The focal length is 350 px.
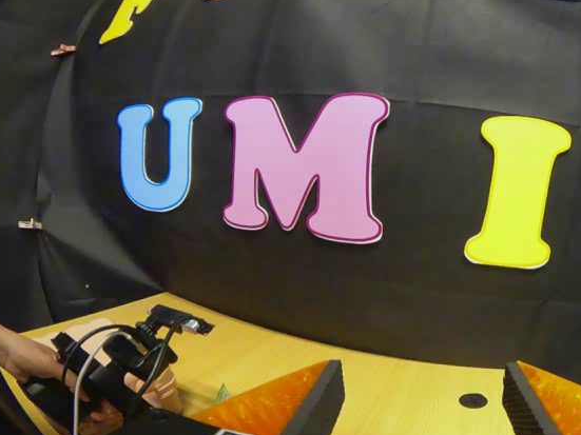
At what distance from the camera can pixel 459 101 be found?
0.49 metres

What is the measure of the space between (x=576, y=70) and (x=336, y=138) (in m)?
0.47

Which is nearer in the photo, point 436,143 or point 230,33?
point 436,143

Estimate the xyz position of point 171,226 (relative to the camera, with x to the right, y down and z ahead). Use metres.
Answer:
(-0.324, 0.028, 0.863)

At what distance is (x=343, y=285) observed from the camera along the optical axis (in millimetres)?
669

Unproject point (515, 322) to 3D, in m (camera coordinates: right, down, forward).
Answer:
(0.416, 0.244, 0.517)

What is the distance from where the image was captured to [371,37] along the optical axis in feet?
1.79

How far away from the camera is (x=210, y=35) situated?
0.72 meters

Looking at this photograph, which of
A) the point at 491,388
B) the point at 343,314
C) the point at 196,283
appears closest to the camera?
the point at 491,388

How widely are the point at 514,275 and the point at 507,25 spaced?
54.4cm

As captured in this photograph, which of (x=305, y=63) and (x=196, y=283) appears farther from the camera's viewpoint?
(x=196, y=283)

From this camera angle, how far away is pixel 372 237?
61.1 centimetres

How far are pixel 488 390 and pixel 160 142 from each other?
98.4 cm

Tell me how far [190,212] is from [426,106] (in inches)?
23.62

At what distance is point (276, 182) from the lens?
680mm

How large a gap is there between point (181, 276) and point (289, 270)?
1.212ft

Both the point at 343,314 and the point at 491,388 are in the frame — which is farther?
the point at 343,314

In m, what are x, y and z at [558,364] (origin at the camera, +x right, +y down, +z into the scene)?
(0.529, 0.379, 0.484)

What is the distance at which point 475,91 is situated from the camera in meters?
0.48

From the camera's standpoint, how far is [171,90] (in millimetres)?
787

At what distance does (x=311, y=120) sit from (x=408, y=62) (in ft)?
0.72

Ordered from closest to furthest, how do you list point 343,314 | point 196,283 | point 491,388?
point 491,388 < point 343,314 < point 196,283

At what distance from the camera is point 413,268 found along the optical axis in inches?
23.22
